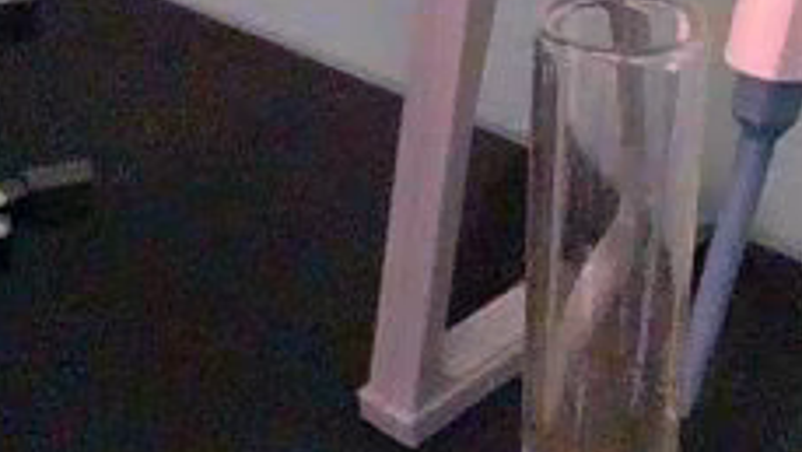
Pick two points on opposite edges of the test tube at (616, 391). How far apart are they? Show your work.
Physical size ≈ 1.5 cm
Edge pixels: (522, 386), (672, 394)
Size in pixels = √((672 - 522)² + (394 - 386)²) = 150 px
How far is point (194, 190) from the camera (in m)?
0.602
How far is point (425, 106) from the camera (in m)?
0.428
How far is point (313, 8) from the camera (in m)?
0.716
